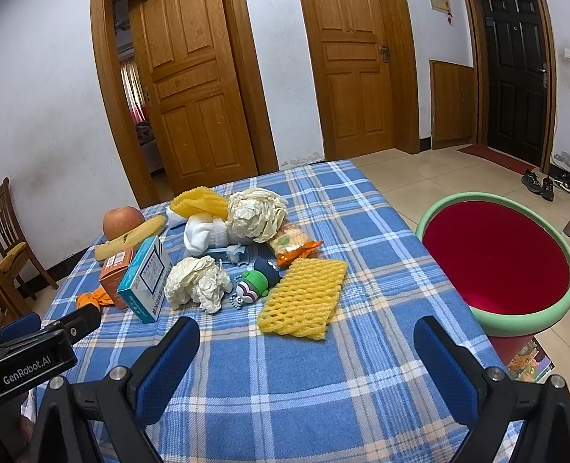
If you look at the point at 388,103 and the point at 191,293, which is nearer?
the point at 191,293

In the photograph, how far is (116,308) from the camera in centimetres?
25.6

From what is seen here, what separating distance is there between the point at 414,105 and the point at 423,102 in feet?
0.420

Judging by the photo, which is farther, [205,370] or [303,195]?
[303,195]

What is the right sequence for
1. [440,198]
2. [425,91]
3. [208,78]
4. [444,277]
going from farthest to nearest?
[425,91] → [208,78] → [440,198] → [444,277]

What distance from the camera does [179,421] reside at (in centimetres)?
13.9

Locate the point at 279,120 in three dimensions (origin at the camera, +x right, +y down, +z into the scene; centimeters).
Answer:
(-4.8, -72.7, 159.2)

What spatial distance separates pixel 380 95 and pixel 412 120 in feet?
1.177

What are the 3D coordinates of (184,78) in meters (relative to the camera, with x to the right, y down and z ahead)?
(-0.746, -1.116, 1.561)

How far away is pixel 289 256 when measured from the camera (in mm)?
254

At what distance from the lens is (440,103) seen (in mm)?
1893

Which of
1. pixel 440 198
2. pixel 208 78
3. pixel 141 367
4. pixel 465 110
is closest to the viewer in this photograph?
pixel 141 367

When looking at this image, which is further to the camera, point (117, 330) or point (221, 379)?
point (117, 330)

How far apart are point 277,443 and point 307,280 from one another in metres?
0.136

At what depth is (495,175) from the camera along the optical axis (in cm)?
150.6

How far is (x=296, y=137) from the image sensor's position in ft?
5.543

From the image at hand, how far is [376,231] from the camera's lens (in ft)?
0.915

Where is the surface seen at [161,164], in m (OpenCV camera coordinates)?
(-1.499, -0.809, 2.820)

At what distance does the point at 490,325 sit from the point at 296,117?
1.678 m

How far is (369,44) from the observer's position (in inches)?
66.53

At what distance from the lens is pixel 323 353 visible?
0.173 metres

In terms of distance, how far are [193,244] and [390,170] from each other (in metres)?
1.850

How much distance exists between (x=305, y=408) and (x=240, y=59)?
5.707 feet
